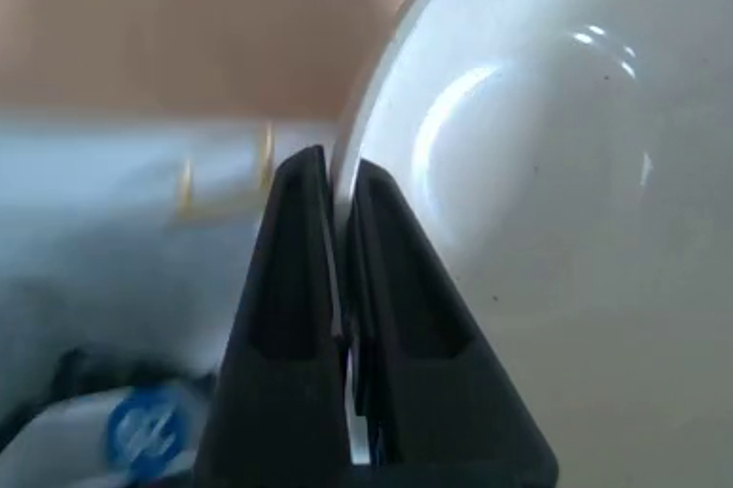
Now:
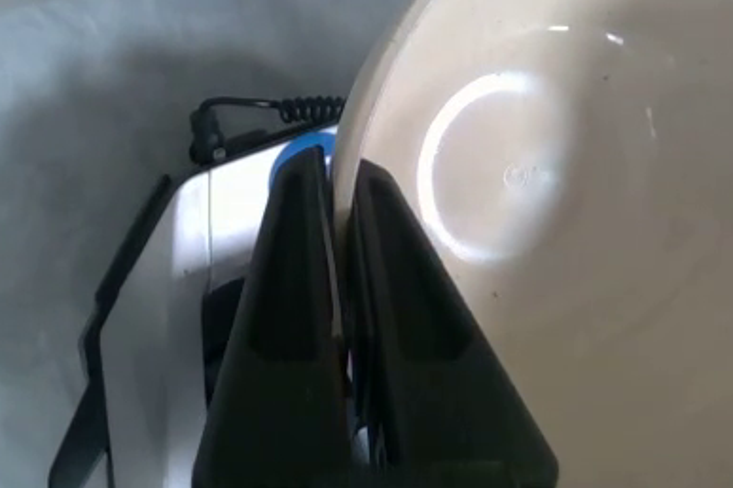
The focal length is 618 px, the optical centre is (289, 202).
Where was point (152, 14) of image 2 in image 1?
[50, 257]
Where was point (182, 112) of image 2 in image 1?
[52, 337]
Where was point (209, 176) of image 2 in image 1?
[64, 412]
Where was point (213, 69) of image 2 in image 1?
[87, 306]
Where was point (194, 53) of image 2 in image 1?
[74, 292]
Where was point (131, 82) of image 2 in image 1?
[17, 306]
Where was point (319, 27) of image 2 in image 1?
[179, 288]
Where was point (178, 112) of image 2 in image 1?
[49, 337]
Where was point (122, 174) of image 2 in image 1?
out of view
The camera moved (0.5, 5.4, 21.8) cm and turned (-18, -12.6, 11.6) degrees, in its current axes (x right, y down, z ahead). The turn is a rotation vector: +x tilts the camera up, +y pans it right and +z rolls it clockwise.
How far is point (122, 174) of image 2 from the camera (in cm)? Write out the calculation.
Match in image 1: out of view, so can't triangulate
Depth by eye ≈ 68.7 cm
